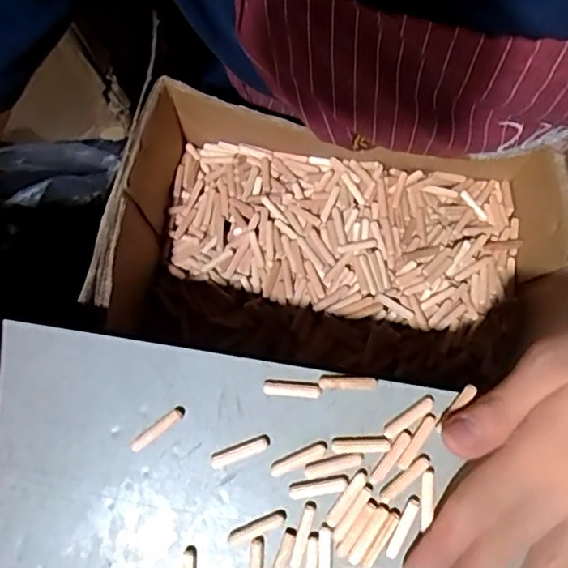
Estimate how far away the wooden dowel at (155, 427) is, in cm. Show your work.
Edges: (131, 449), (184, 408)
True size ≈ 3.5 cm
Size in pixels = √((184 - 131)² + (449 - 408)²) = 67 px
Focal length ≈ 580 px
Depth = focal length · true size / size in pixels = 580 · 3.5 / 67 = 30.3 cm
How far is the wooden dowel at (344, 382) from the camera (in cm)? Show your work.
Edges: (317, 382), (377, 382)
True size ≈ 3.1 cm
Size in pixels = 377 - 317 = 60 px
Depth = focal length · true size / size in pixels = 580 · 3.1 / 60 = 30.0 cm
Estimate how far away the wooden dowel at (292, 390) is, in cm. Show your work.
Edges: (262, 387), (322, 392)
True size ≈ 3.1 cm
Size in pixels = √((322 - 262)² + (392 - 387)²) = 60 px
Depth = focal length · true size / size in pixels = 580 · 3.1 / 60 = 30.0 cm
